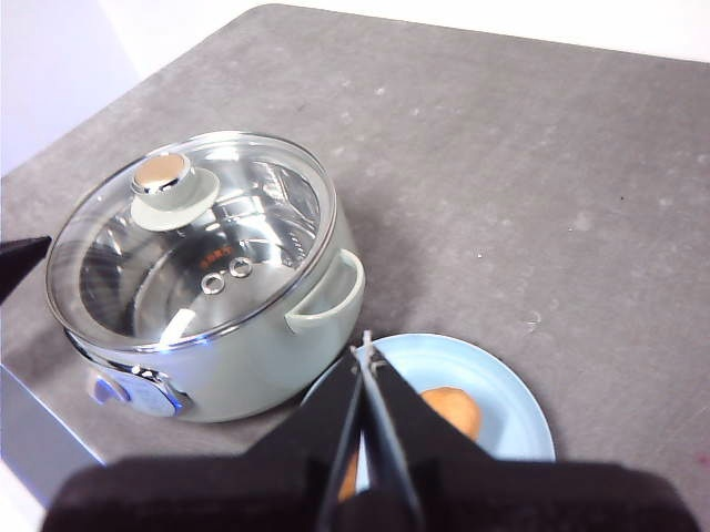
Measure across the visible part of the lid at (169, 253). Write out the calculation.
Actual size ≈ 23.5 cm
Endpoints: (60, 320), (318, 162)
Size in the image = √((318 - 60)² + (320 - 162)²) = 303 px
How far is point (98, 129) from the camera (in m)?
0.80
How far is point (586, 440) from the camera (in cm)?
38.3
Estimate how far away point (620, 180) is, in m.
0.55
